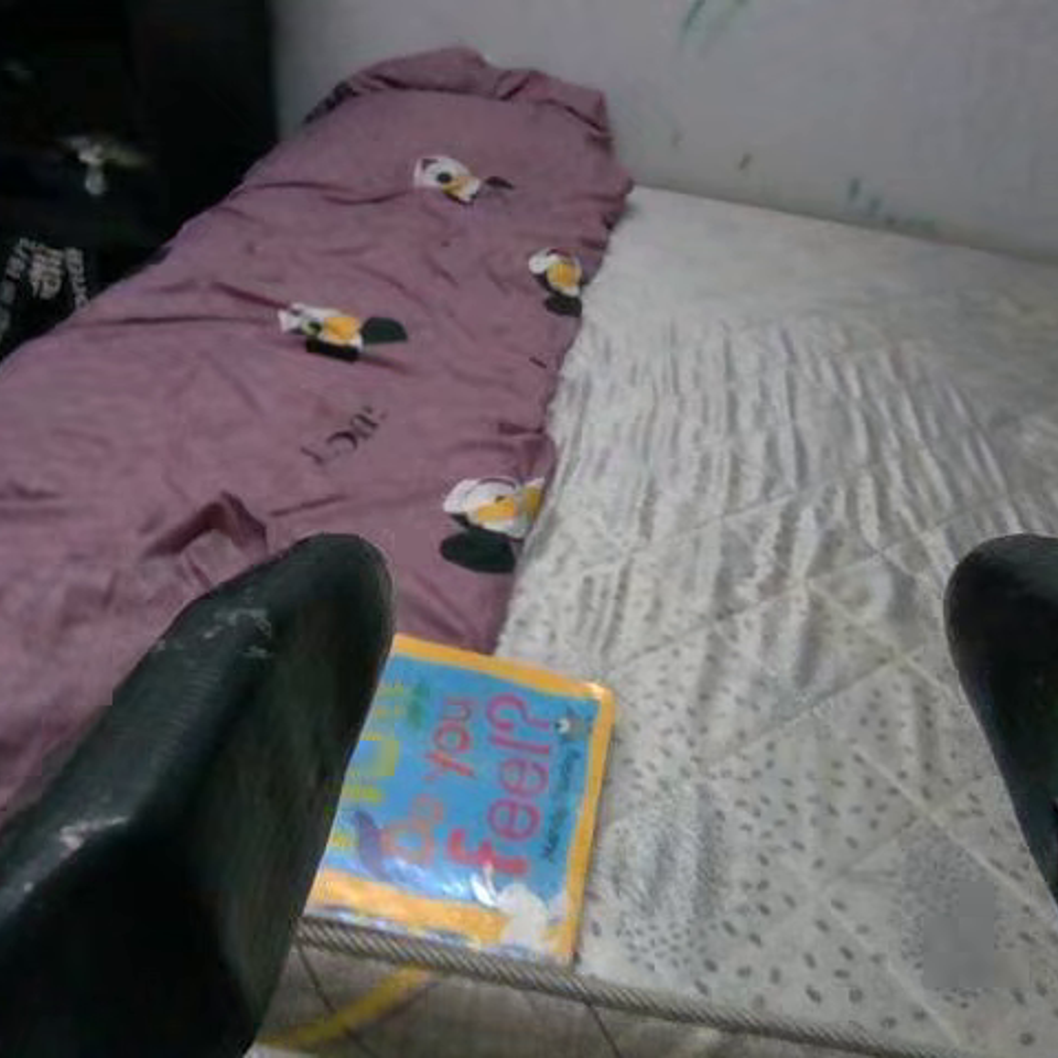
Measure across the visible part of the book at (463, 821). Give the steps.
Physical size ≈ 16.2 cm
Opposite edges: (439, 937), (498, 659)
Size in pixels = √((498 - 439)² + (937 - 659)²) = 284 px
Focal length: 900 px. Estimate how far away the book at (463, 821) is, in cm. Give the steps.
Depth = focal length · physical size / size in pixels = 900 · 16.2 / 284 = 51.3 cm
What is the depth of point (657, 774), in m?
0.542
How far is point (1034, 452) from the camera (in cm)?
93.3
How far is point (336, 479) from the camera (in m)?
0.694
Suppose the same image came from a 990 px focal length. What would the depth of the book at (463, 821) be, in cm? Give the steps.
Depth = focal length · physical size / size in pixels = 990 · 16.2 / 284 = 56.5 cm
